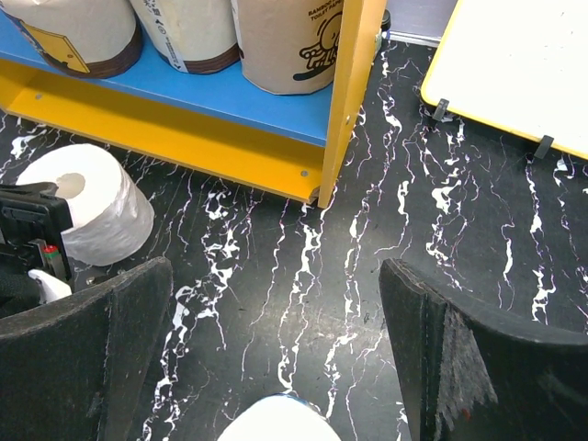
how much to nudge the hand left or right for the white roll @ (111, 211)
I'd say 180 mm left.
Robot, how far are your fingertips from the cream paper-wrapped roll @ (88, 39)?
I'd put it at 311 mm.
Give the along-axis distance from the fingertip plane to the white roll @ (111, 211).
About 170 mm, forward only.
